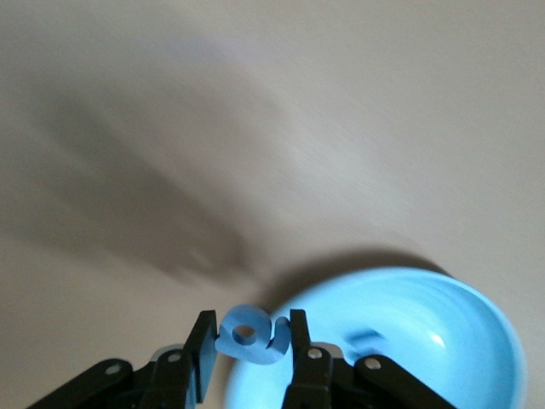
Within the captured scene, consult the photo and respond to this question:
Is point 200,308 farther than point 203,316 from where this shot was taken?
Yes

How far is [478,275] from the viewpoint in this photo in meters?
0.22

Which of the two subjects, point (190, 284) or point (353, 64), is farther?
point (190, 284)

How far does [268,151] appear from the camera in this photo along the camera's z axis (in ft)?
0.63

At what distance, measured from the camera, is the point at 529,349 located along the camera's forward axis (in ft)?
0.80

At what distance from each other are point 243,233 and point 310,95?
0.09 metres

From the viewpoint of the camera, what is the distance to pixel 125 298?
0.20 m

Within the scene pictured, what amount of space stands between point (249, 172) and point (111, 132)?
0.08 m

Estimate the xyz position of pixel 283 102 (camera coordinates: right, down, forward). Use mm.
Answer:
(5, -58, 185)

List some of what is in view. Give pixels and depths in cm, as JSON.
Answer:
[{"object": "dark blue letter", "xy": [230, 333], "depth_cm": 14.5}]

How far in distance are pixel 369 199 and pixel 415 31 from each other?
0.10 meters

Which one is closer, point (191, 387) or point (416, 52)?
point (191, 387)

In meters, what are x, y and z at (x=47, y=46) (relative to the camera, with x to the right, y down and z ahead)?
(-0.117, -0.082, 0.168)

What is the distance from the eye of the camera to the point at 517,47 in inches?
7.46

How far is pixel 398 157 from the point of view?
199mm

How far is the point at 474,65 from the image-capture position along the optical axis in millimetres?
190

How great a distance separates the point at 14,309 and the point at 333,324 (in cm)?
19.8

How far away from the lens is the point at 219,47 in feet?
0.57
